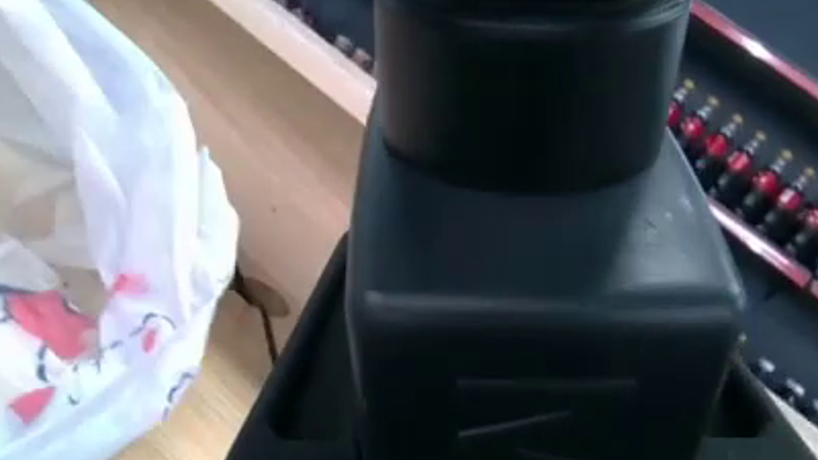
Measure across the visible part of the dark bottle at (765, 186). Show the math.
True span ≈ 21.7 cm
Opposite edges: (745, 219), (788, 150)
Span in the image = √((788 - 745)² + (219 - 150)²) = 81 px
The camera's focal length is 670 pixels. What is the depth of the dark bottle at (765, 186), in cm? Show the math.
Distance = focal length · true span / span in the image = 670 · 21.7 / 81 = 179.5 cm
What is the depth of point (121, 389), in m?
0.26
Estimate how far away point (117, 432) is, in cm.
24.7
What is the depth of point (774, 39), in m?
1.79
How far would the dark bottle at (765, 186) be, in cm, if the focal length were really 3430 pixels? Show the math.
Distance = focal length · true span / span in the image = 3430 · 21.7 / 81 = 918.9 cm
